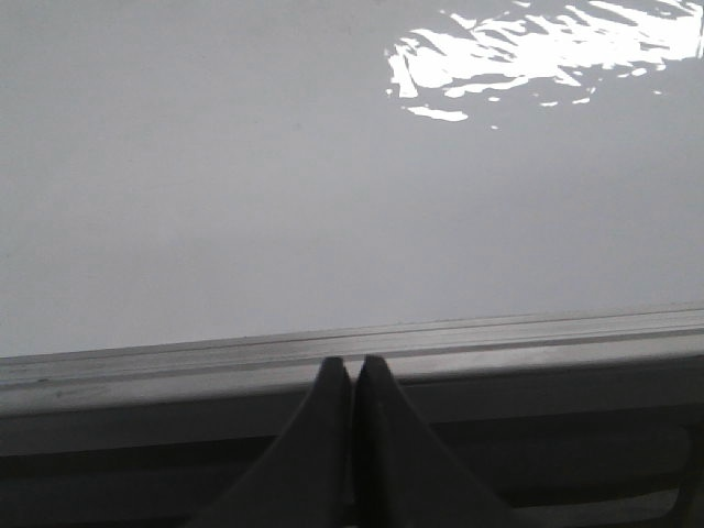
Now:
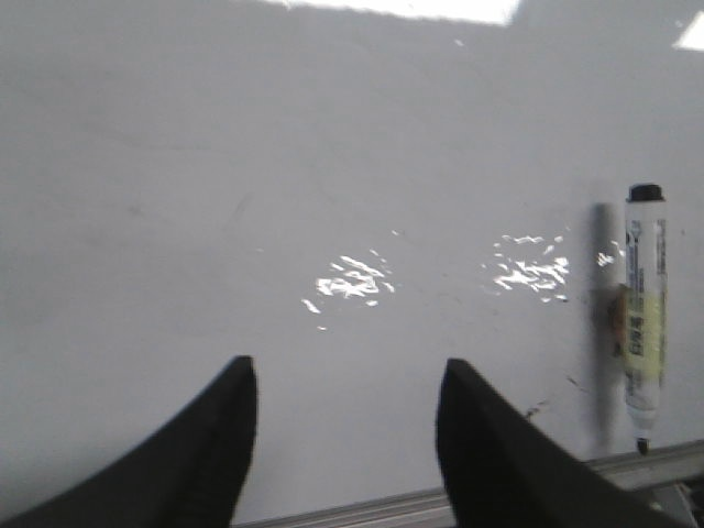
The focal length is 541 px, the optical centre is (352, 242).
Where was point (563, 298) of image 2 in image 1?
out of view
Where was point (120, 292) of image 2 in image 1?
[365, 77]
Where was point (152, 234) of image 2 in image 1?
[389, 22]
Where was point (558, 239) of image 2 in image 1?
out of view
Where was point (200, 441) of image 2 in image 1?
on the gripper
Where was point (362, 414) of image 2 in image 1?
[645, 197]
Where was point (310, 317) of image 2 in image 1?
[562, 91]
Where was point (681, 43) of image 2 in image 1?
out of view
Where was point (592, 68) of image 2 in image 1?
out of view
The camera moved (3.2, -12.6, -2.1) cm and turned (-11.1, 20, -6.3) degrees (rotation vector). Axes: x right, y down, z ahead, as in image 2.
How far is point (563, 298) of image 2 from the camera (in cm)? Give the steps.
In image 1: out of view, so can't triangulate
Depth by eye ≈ 27.0 cm
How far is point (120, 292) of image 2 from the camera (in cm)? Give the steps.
In image 1: (365, 77)
Lens distortion: small
Corrected for the turn = (365, 77) rotated by (11.1, -20, 6.3) degrees = (190, -68)
Parallax in y = -68 − 292 = -360 px
Pixels from centre = -68 − 242 = -310 px
Depth = (focal length × move down − pixels from centre × move ahead) ÷ parallax = (541 × (-12.6) − (-310) × (-2.1)) ÷ (-360) = (-6816.6 − 651) ÷ (-360) = -7467.6 ÷ (-360) = 20.7 cm
